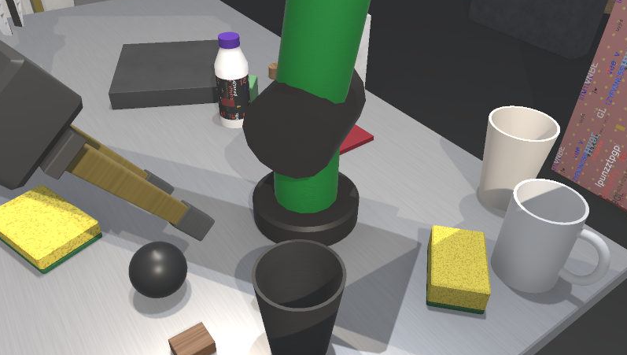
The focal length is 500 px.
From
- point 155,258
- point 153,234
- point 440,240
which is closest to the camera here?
point 155,258

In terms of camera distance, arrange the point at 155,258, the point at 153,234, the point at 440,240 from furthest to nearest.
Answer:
1. the point at 153,234
2. the point at 440,240
3. the point at 155,258

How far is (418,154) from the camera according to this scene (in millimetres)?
726

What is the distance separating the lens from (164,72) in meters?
0.855

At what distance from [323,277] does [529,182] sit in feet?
0.791

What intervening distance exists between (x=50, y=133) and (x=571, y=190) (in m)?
0.484

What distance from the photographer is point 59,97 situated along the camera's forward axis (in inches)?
7.18

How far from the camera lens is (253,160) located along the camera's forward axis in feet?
2.316

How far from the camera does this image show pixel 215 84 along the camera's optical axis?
0.822 m

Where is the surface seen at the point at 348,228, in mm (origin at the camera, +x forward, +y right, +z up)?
(577, 40, -59)

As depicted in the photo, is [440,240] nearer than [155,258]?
No

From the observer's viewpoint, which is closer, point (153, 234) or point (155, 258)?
point (155, 258)

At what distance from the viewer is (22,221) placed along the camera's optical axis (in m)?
0.563

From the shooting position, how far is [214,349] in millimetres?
459

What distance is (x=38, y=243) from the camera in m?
0.536

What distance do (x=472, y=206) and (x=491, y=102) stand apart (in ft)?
6.276

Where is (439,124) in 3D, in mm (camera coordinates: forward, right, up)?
(2221, 560, 234)

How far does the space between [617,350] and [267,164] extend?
4.147ft

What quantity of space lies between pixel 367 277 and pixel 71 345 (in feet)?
0.975

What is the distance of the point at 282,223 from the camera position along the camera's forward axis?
553 millimetres

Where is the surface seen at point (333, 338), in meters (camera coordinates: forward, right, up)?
(0.477, 0.020, -0.154)

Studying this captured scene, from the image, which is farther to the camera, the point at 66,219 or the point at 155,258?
the point at 66,219

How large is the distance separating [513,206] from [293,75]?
25.2cm
